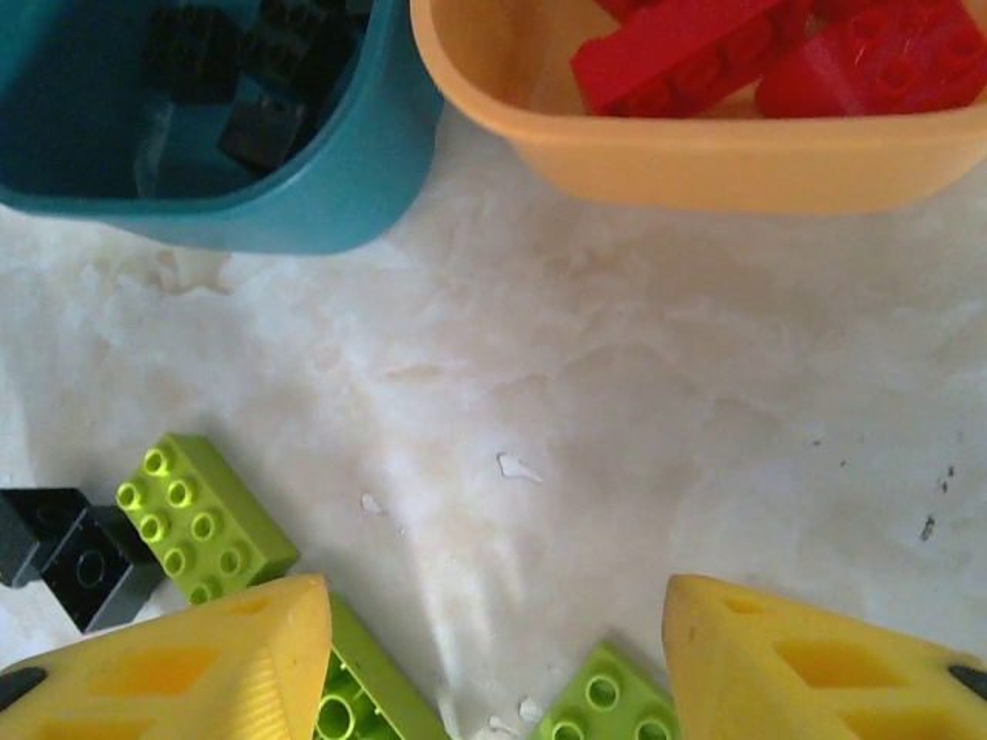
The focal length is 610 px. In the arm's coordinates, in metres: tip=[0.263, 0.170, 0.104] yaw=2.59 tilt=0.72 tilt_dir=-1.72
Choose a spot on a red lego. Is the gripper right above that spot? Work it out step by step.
Red lego: at (913, 54)
Spot straight below the gripper: (600, 554)
Error right in the image ≈ 0.090 m
Error up in the image ≈ 0.128 m
Image right, in the arm's axes = (cos(yaw), sin(yaw)) = (cos(2.59), sin(2.59)) = (-0.852, 0.524)
Image up, in the arm's axes = (-sin(yaw), cos(yaw)) = (-0.524, -0.852)
Move = error right × image right + error up × image up = 0.090 × (-0.852, 0.524) + 0.128 × (-0.524, -0.852) = (-0.144, -0.062) m
Target = tip + move = (0.263, 0.170) + (-0.144, -0.062) = (0.119, 0.108) m
Length of the move = √((-0.144)² + (-0.062)²) = 0.157 m
Lined up (within 0.02 m)? 0.157 ≥ 0.02, so no
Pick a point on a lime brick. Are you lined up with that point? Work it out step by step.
Lime brick: at (201, 520)
Spot straight below the gripper: (600, 554)
Error right in the image ≈ -0.130 m
Error up in the image ≈ 0.009 m
Image right, in the arm's axes = (cos(yaw), sin(yaw)) = (cos(2.59), sin(2.59)) = (-0.852, 0.524)
Image up, in the arm's axes = (-sin(yaw), cos(yaw)) = (-0.524, -0.852)
Move = error right × image right + error up × image up = -0.130 × (-0.852, 0.524) + 0.009 × (-0.524, -0.852) = (0.106, -0.076) m
Target = tip + move = (0.263, 0.170) + (0.106, -0.076) = (0.369, 0.094) m
Length of the move = √(0.106² + (-0.076)²) = 0.130 m
Lined up (within 0.02 m)? 0.130 ≥ 0.02, so no
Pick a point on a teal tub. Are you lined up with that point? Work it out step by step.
Teal tub: at (97, 147)
Spot straight below the gripper: (600, 554)
Error right in the image ≈ -0.191 m
Error up in the image ≈ 0.156 m
Image right, in the arm's axes = (cos(yaw), sin(yaw)) = (cos(2.59), sin(2.59)) = (-0.852, 0.524)
Image up, in the arm's axes = (-sin(yaw), cos(yaw)) = (-0.524, -0.852)
Move = error right × image right + error up × image up = -0.191 × (-0.852, 0.524) + 0.156 × (-0.524, -0.852) = (0.081, -0.233) m
Target = tip + move = (0.263, 0.170) + (0.081, -0.233) = (0.344, -0.063) m
Length of the move = √(0.081² + (-0.233)²) = 0.247 m
Lined up (within 0.02 m)? 0.247 ≥ 0.02, so no
